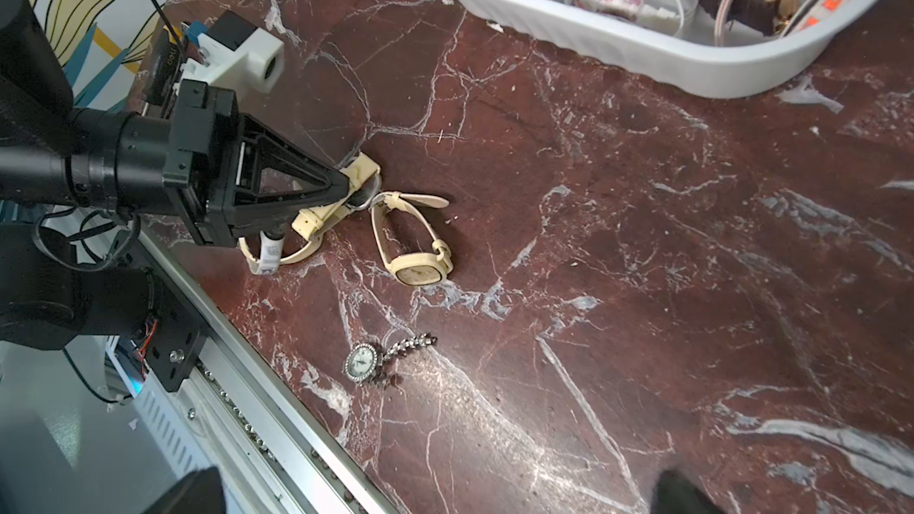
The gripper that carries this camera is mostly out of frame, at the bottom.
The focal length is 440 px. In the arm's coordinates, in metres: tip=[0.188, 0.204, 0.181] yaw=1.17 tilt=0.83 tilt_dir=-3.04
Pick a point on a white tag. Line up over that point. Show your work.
White tag: pixel (269, 248)
Spot straight below the gripper: (580, 411)
Gap right in the image ≈ -0.217 m
Gap up in the image ≈ 0.101 m
Image right, in the arm's axes = (cos(yaw), sin(yaw)) = (cos(1.17), sin(1.17)) = (0.390, 0.921)
Image up, in the arm's axes = (-sin(yaw), cos(yaw)) = (-0.921, 0.390)
Move = gap right × image right + gap up × image up = -0.217 × (0.390, 0.921) + 0.101 × (-0.921, 0.390) = (-0.178, -0.160) m
Target = tip + move = (0.188, 0.204) + (-0.178, -0.160) = (0.010, 0.044) m
Length of the move = √((-0.178)² + (-0.160)²) = 0.239 m
Lined up already (within 0.02 m)? 0.239 ≥ 0.02, so no
